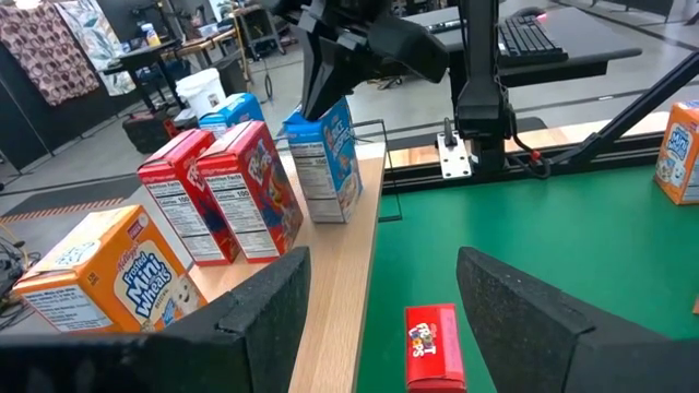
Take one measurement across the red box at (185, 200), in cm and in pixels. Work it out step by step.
Real size ≈ 13.0 cm
Opposite edges: (172, 139), (200, 264)
Size in pixels = √((200 - 172)² + (264 - 139)²) = 128 px
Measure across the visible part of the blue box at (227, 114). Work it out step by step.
Real size ≈ 7.8 cm
Opposite edges: (199, 126), (258, 103)
Size in pixels = √((258 - 199)² + (126 - 103)²) = 63 px
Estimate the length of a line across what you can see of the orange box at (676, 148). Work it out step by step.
Real size ≈ 13.4 cm
Opposite edges: (676, 104), (676, 203)
Size in pixels = 203 - 104 = 99 px
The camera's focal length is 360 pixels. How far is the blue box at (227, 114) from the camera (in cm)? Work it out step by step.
Distance from the camera = focal length · real size / size in pixels = 360 · 7.8 / 63 = 44.6 cm
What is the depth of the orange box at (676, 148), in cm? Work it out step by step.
Distance from the camera = focal length · real size / size in pixels = 360 · 13.4 / 99 = 48.7 cm
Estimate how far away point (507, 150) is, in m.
0.662
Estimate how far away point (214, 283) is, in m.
0.349
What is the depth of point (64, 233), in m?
2.637
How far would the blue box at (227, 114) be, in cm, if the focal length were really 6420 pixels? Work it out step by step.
Distance from the camera = focal length · real size / size in pixels = 6420 · 7.8 / 63 = 794.9 cm
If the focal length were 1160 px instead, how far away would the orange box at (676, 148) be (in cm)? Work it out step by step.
Distance from the camera = focal length · real size / size in pixels = 1160 · 13.4 / 99 = 157.0 cm
